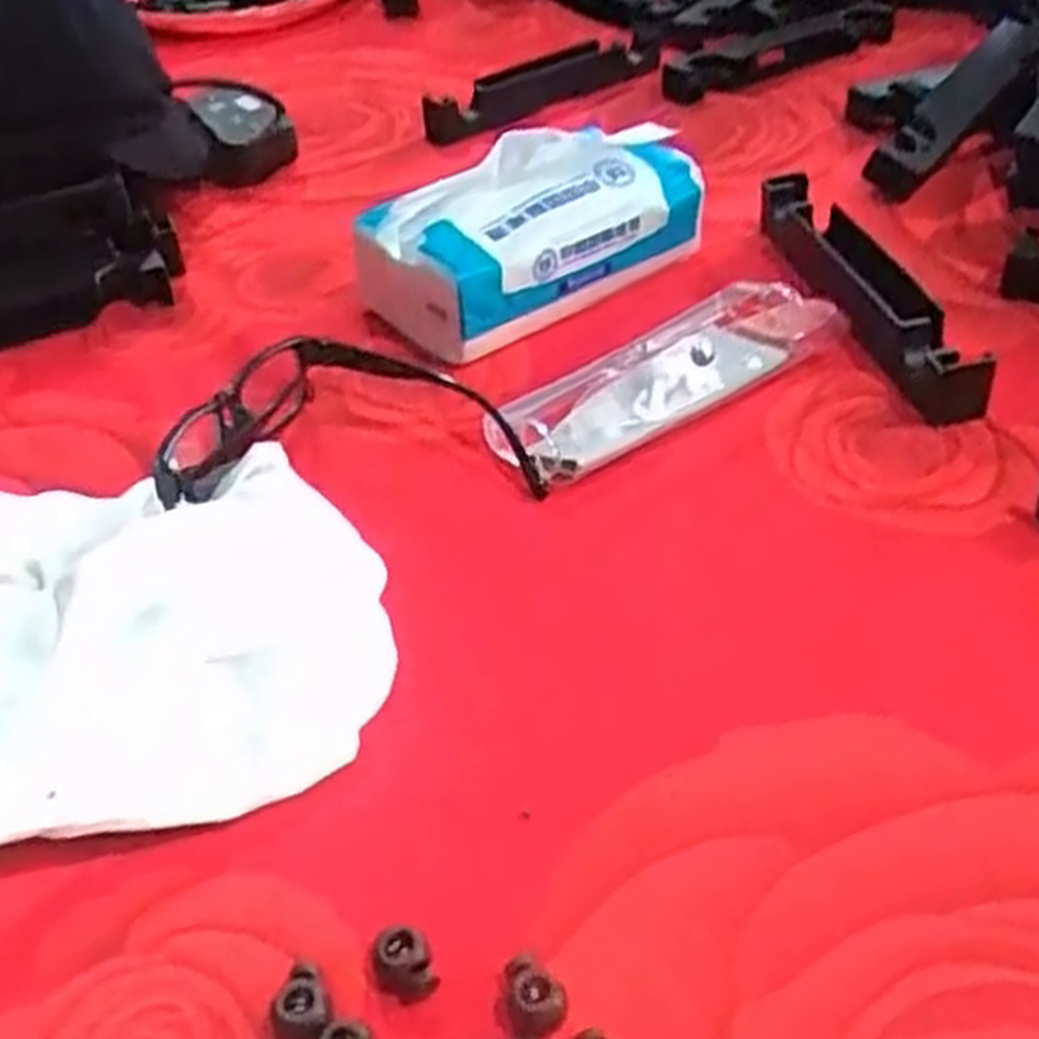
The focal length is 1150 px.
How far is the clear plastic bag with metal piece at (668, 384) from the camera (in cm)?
49.4
